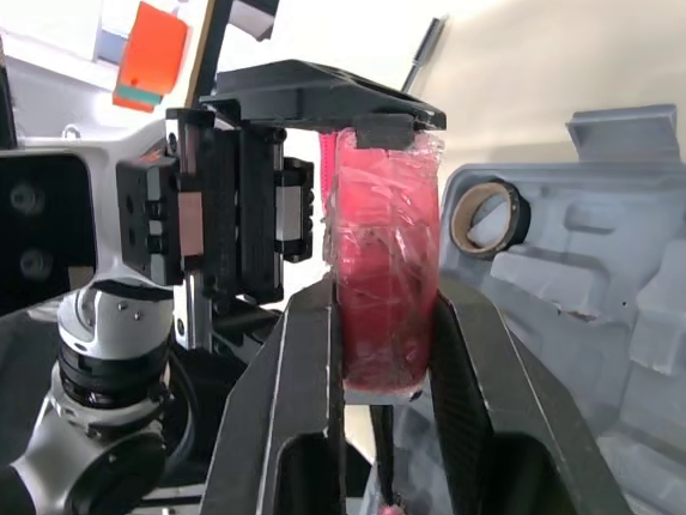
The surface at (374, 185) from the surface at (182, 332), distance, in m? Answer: ~0.097 metres.
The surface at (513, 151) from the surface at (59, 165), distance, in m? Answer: ~0.212 metres.
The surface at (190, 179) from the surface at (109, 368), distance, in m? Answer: ~0.164 metres.
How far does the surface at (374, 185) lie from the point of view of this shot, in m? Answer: ~0.085 metres.
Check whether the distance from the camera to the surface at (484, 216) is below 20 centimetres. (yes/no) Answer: No.
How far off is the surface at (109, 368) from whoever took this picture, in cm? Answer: ~25.2 centimetres.
